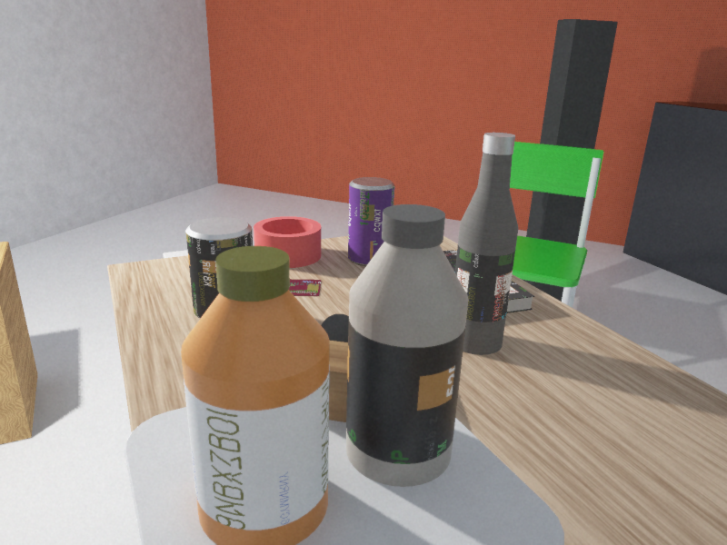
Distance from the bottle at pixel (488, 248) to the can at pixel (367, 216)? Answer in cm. Approximately 27.6 cm.
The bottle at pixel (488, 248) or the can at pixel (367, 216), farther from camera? The can.
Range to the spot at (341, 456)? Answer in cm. Approximately 31.9 cm.
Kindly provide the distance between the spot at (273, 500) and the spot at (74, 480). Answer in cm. Approximately 170.2 cm.
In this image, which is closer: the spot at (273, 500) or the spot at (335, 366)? The spot at (273, 500).
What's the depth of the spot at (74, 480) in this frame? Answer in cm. Approximately 166.0 cm.
